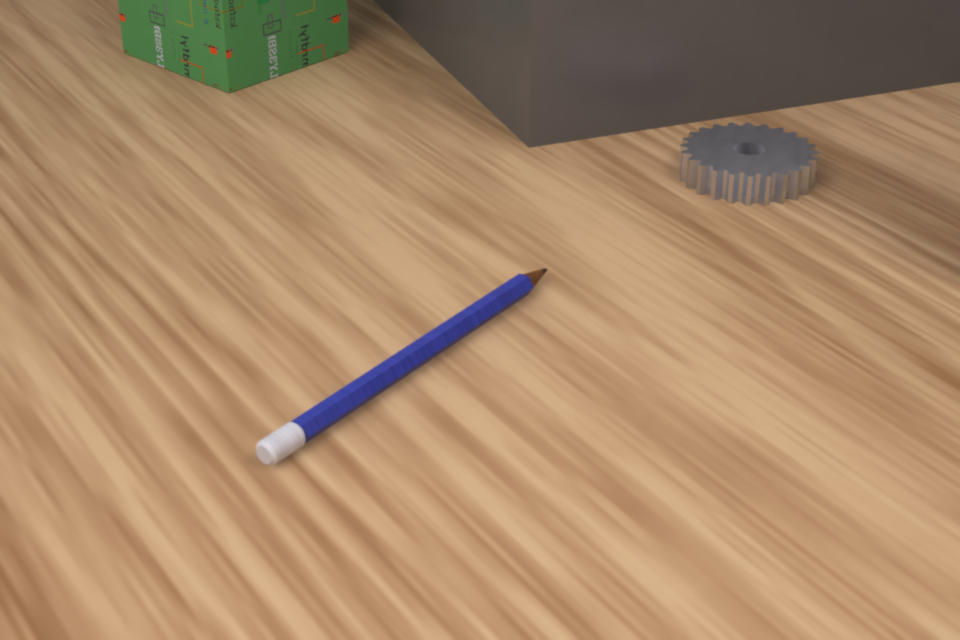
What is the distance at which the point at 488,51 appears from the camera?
64.2 centimetres

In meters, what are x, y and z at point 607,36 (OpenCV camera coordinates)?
(0.048, -0.107, 0.610)

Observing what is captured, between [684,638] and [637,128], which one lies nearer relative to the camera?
[684,638]

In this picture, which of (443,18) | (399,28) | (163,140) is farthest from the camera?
(399,28)

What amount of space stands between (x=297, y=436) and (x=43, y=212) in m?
0.184

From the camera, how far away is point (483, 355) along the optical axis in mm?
482

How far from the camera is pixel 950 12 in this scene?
665mm

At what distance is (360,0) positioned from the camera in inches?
30.54

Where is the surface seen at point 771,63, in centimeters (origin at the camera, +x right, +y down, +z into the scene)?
(11.6, -10.2, 64.4)

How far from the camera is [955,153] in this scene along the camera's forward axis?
2.024 ft

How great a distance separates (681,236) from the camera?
553 millimetres

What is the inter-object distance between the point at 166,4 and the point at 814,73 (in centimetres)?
26.9

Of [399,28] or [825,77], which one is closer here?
[825,77]

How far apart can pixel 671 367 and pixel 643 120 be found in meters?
0.182

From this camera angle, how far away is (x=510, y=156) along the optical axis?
613mm

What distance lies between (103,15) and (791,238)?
36.6 centimetres

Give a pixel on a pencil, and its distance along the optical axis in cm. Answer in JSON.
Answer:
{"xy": [393, 369], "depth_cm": 46.3}

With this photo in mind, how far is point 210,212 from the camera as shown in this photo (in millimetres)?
568
